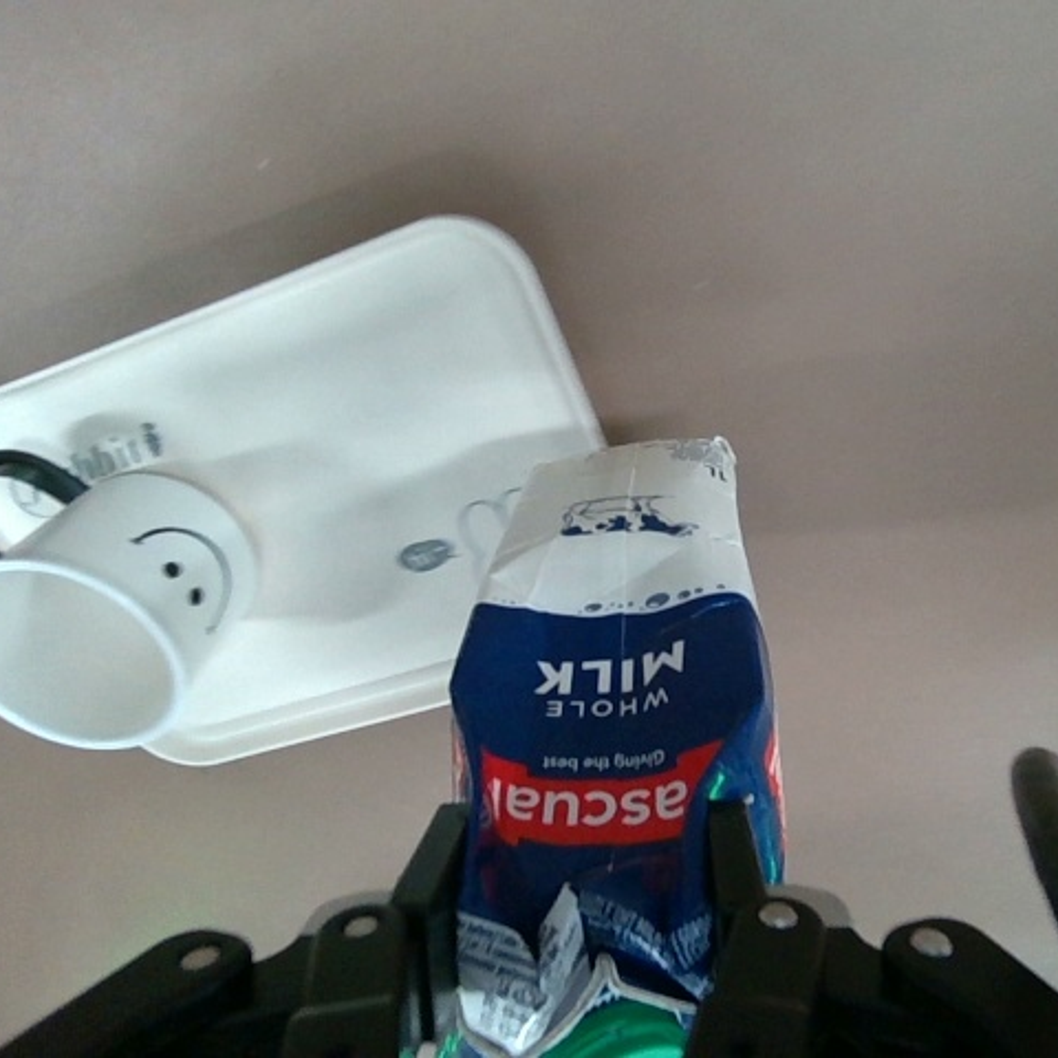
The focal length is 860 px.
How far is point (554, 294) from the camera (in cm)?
34.2
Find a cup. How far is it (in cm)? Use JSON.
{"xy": [80, 633], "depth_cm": 35.8}
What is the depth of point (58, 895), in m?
0.539
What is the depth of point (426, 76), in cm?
30.4
